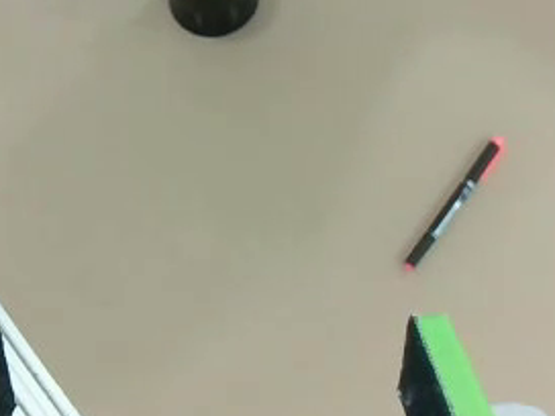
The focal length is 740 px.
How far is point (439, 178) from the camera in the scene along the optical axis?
0.611 m

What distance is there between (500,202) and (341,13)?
0.217m

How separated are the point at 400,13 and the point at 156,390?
1.267 feet

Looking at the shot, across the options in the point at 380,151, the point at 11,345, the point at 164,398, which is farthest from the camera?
the point at 11,345

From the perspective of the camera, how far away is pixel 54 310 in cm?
59.3

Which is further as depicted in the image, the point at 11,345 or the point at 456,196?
the point at 11,345

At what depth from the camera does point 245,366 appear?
583 mm

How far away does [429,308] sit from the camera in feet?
1.935

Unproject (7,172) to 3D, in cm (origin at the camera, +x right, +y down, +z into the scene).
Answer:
(-23.5, -2.9, 61.7)

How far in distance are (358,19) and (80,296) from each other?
339mm

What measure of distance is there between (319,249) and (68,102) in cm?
25.3

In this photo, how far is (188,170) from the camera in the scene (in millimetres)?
616

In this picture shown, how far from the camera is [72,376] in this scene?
58.2cm

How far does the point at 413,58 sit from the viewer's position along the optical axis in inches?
24.93

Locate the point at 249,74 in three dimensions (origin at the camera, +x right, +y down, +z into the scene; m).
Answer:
(-0.023, -0.115, 0.633)

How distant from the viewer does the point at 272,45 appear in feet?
2.091

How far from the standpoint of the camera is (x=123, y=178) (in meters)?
0.616

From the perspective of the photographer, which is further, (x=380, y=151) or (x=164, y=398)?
(x=380, y=151)

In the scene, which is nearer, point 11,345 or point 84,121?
point 84,121

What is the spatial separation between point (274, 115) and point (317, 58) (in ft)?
0.211

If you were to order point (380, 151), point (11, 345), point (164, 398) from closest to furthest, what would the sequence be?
point (164, 398) < point (380, 151) < point (11, 345)

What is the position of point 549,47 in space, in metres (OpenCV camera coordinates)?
(0.250, -0.139, 0.632)

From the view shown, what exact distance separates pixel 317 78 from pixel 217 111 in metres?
0.091
